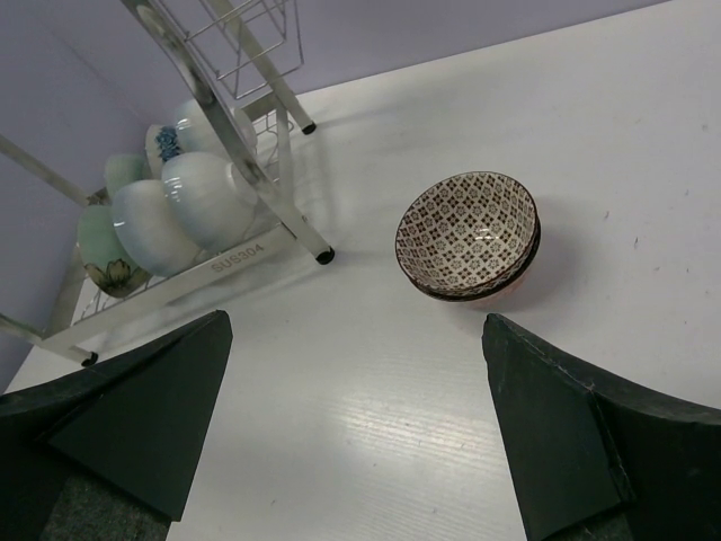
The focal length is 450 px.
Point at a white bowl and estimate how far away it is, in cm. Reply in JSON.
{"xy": [149, 230], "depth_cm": 48.4}
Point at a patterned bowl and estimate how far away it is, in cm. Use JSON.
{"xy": [466, 233], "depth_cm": 41.0}
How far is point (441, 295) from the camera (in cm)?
35.0
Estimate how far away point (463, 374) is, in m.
0.371
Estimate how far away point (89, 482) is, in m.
0.077
